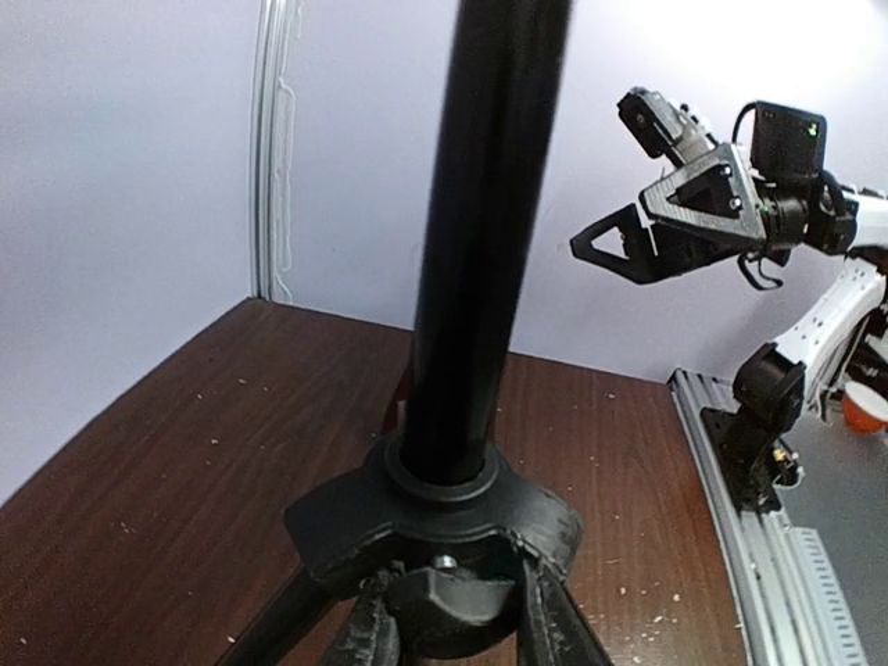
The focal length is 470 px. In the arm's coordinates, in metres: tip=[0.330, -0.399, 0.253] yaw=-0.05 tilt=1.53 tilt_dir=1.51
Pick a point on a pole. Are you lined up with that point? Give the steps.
Pole: at (507, 54)
Where the gripper would land if lowered straight down: (461, 585)
Gap right in the picture ≈ -0.004 m
Gap up in the picture ≈ 0.011 m
Picture right, in the arm's axes = (cos(yaw), sin(yaw)) = (cos(-0.05), sin(-0.05)) = (0.999, -0.050)
Picture up, in the arm's axes = (-sin(yaw), cos(yaw)) = (0.050, 0.999)
Move = gap right * picture right + gap up * picture up = -0.004 * (0.999, -0.050) + 0.011 * (0.050, 0.999) = (-0.003, 0.011) m
New position = tip + move = (0.330, -0.399) + (-0.003, 0.011) = (0.327, -0.388) m
Distance to move = sqrt((-0.003)^2 + 0.011^2) = 0.011 m
Lined up (within 0.02 m)? 0.011 < 0.02, so yes
